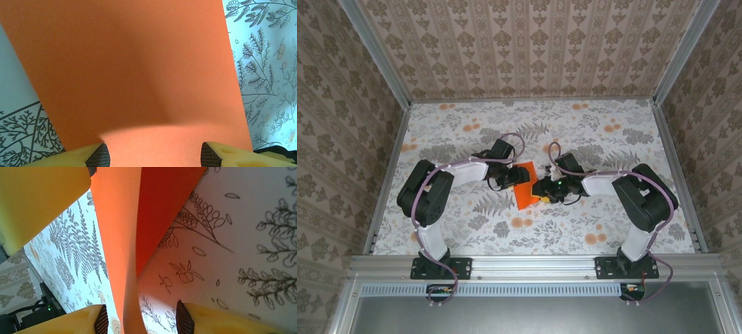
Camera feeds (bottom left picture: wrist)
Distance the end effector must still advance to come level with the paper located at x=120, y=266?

44 mm

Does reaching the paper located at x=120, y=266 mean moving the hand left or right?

Left

